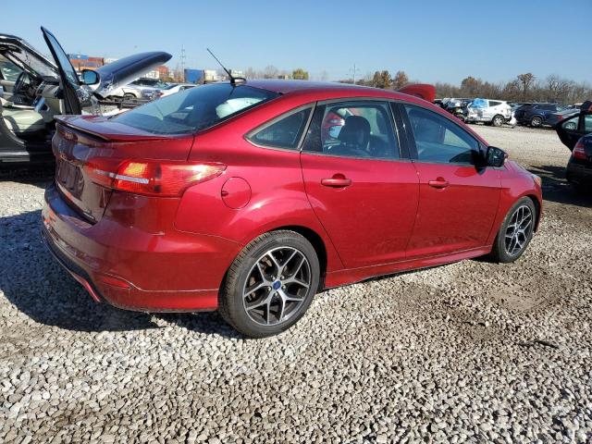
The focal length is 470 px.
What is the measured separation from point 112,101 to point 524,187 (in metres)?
6.34

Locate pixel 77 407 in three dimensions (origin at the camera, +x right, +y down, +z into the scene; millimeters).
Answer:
(-1075, 912, 2289)

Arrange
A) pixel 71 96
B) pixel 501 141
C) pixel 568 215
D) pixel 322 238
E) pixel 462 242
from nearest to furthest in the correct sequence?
pixel 322 238
pixel 462 242
pixel 71 96
pixel 568 215
pixel 501 141

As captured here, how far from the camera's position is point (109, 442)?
2.09 m

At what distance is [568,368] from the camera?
2.98 m

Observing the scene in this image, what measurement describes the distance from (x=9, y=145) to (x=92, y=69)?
4.94 ft

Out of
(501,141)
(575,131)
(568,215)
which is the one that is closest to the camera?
(568,215)

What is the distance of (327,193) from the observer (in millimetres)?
3012

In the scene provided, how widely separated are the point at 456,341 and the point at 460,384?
20.4 inches

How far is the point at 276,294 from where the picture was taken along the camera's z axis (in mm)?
2996

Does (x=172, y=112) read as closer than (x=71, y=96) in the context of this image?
Yes

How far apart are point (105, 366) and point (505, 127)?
32.7m

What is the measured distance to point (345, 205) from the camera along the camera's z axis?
10.2 ft

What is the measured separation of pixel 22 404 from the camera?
227 centimetres

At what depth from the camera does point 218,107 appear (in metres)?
3.07

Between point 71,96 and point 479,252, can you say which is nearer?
point 479,252

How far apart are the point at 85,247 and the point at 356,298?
6.74 ft

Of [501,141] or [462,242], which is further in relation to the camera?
[501,141]

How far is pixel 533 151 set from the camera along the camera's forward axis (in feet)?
51.8

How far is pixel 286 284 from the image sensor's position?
3.03 meters

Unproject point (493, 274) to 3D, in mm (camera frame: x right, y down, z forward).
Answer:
(1889, 500, 4453)

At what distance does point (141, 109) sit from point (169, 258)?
150 centimetres

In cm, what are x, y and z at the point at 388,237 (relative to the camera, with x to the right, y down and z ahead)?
(68, 11, 346)
